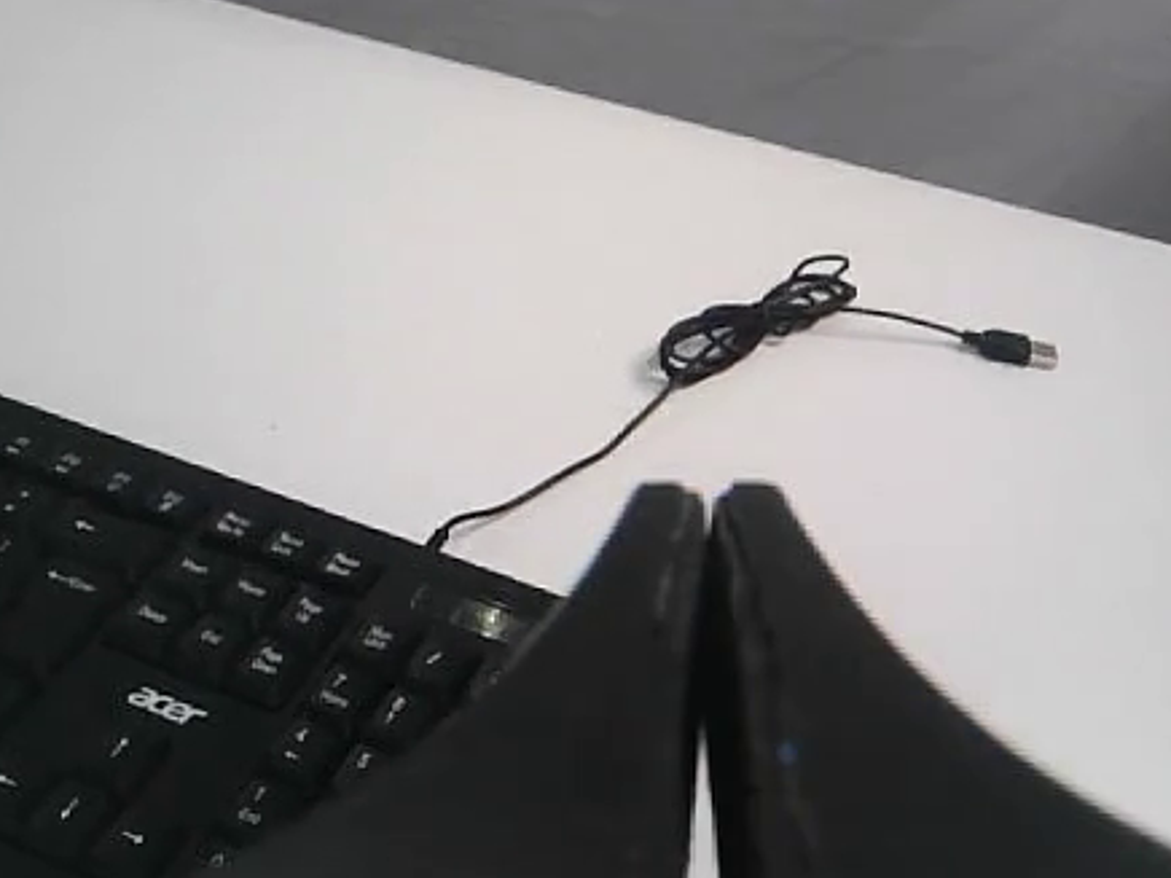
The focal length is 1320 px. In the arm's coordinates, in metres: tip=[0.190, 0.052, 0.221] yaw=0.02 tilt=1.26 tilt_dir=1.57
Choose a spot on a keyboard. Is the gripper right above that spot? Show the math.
Keyboard: pixel (114, 659)
Going straight down, the gripper lands: below the picture
Gap right in the picture ≈ -0.137 m
Gap up in the picture ≈ 0.155 m
Picture right, in the arm's axes = (cos(yaw), sin(yaw)) = (cos(0.02), sin(0.02)) = (1.000, 0.020)
Picture up, in the arm's axes = (-sin(yaw), cos(yaw)) = (-0.020, 1.000)
Move = gap right × picture right + gap up × picture up = -0.137 × (1.000, 0.020) + 0.155 × (-0.020, 1.000) = (-0.140, 0.152) m
Goal = tip + move = (0.190, 0.052) + (-0.140, 0.152) = (0.050, 0.204) m
Length of the move = √((-0.140)² + 0.152²) = 0.207 m
Lined up (within 0.02 m)? 0.207 ≥ 0.02, so no
